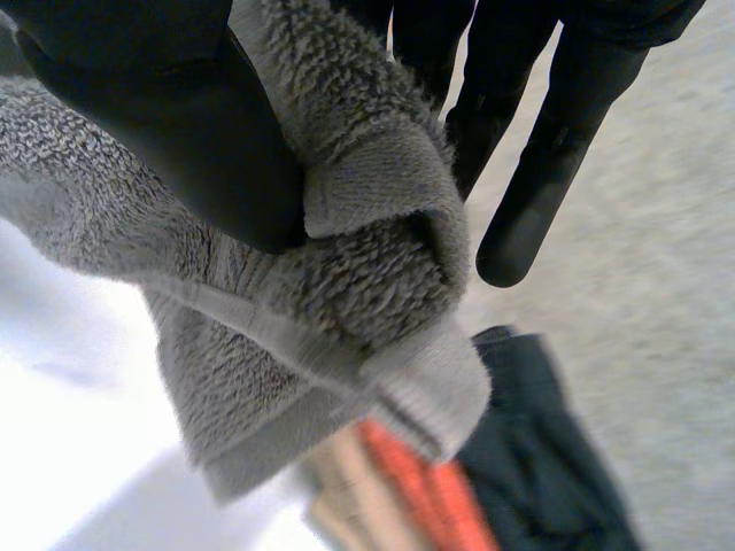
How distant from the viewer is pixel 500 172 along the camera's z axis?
64.3 centimetres

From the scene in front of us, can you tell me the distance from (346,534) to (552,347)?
46.4cm

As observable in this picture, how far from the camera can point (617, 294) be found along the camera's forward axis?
0.620 metres

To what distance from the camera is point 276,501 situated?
0.354 m

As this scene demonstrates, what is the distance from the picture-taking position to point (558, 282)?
64.9 centimetres

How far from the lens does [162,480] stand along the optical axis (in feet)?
1.016

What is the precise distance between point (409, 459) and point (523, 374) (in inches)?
3.77

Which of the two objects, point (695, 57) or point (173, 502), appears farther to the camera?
point (695, 57)

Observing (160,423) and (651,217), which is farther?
(651,217)

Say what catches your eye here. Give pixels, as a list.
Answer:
- towel [346,254]

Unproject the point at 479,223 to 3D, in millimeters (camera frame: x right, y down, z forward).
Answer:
(172, -72, 674)

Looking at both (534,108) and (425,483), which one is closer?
(425,483)

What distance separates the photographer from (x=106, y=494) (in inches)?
11.14

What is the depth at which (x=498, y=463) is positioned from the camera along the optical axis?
0.938 ft

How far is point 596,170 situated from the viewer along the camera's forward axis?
59.1 centimetres

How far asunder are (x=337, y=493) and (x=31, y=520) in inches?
7.36

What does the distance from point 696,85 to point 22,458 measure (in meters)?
0.727

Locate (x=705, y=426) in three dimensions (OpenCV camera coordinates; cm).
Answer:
(46.9, 21.2, 61.4)
